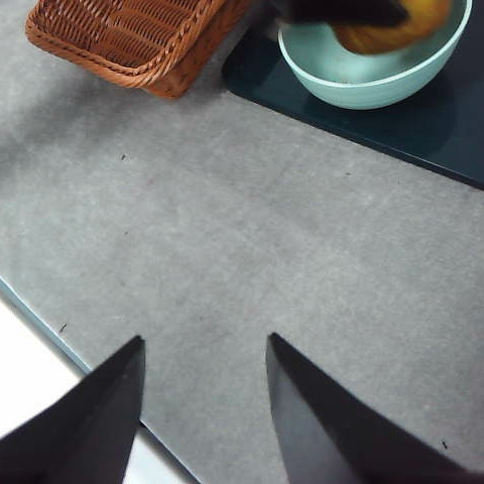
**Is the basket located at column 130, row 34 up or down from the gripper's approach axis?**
up

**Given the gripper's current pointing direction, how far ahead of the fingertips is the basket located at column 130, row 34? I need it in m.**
0.394

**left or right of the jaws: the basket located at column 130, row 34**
left

